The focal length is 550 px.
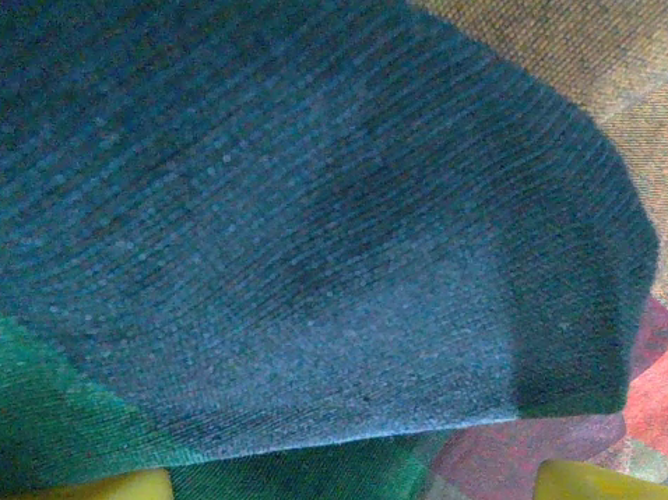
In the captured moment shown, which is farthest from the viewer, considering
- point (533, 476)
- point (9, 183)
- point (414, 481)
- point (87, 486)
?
point (533, 476)

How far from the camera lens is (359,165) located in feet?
0.23

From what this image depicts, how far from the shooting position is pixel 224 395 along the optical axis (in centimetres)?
7.5

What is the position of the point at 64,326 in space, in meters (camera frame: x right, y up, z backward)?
(-0.032, -0.009, -0.064)

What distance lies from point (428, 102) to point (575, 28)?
0.080ft

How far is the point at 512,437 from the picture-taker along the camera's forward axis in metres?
0.13

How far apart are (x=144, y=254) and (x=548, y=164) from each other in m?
0.06

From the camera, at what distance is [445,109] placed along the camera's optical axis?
0.235ft

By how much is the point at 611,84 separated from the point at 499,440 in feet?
0.27

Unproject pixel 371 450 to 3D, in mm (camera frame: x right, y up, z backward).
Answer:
(7, -37, -100)

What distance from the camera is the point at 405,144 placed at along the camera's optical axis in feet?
0.23

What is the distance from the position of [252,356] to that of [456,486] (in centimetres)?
7.4

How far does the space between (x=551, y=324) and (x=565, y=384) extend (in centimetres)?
1.3

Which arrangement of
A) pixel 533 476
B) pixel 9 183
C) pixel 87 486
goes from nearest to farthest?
pixel 9 183 < pixel 87 486 < pixel 533 476

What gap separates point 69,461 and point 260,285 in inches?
1.41

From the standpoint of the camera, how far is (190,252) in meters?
0.07

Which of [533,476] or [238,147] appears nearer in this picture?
[238,147]

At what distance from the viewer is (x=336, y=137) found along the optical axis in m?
0.07

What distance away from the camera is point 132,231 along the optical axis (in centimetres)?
6.1

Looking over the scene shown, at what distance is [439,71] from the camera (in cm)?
7.0

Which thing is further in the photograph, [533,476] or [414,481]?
[533,476]

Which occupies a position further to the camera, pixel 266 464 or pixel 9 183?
pixel 266 464

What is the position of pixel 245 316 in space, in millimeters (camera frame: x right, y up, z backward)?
(-12, -9, -71)
